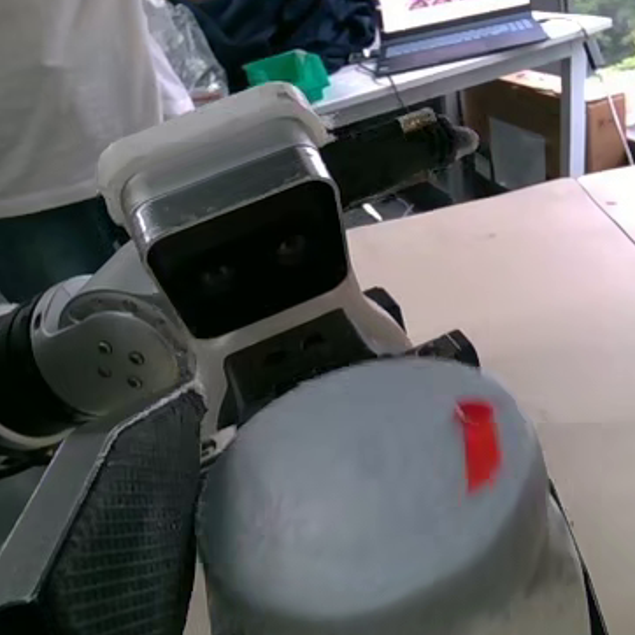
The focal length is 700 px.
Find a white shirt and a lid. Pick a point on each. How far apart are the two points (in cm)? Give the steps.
White shirt: at (11, 41), depth ≈ 91.8 cm
Lid: at (374, 499), depth ≈ 8.5 cm
Offset in the image plane ≈ 63.6 cm
Depth offset = 91.8 − 8.5 = 83.3 cm
Total distance = √(offset in the image plane² + depth offset²) = √(63.6² + 83.3²) = 104.8 cm
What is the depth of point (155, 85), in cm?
95.8
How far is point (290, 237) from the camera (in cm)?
14.3
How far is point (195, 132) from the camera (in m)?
0.151
